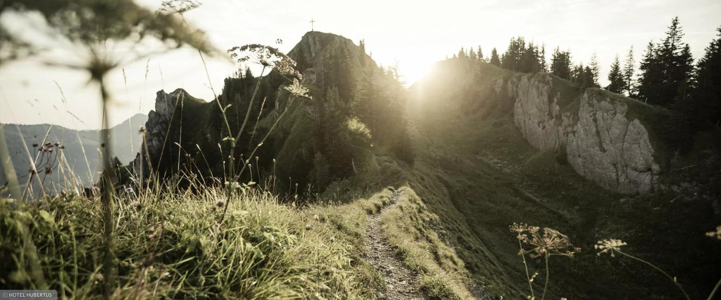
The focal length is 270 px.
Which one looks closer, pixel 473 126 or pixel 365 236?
pixel 365 236

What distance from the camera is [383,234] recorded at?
39.4 ft

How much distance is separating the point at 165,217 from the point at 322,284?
2458 mm

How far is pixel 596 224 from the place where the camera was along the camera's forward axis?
34.5 m

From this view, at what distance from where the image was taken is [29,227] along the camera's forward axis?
2605mm

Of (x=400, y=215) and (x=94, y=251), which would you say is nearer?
(x=94, y=251)

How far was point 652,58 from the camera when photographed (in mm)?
51719

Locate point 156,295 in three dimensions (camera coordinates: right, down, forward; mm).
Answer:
(-2040, 1458, 2723)

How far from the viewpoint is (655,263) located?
27.7m

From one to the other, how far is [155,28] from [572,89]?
2726 inches

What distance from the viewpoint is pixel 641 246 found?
30.2m

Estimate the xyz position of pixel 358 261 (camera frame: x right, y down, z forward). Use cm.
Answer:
(-5, 348, 848)

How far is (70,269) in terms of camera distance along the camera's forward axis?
261cm

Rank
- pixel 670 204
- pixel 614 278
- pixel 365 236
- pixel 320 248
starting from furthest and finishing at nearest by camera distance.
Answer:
pixel 670 204
pixel 614 278
pixel 365 236
pixel 320 248

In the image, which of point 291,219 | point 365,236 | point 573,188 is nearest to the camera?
point 291,219

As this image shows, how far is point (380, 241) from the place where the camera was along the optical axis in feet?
36.8

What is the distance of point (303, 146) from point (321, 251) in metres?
38.1

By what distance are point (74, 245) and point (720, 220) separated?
167ft

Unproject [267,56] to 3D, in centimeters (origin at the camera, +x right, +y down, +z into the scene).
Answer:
(-160, -161, 467)

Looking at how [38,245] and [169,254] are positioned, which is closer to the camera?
[38,245]

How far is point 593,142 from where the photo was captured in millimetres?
45344

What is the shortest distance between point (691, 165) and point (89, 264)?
54.5 m

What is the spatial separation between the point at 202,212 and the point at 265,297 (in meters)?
1.86
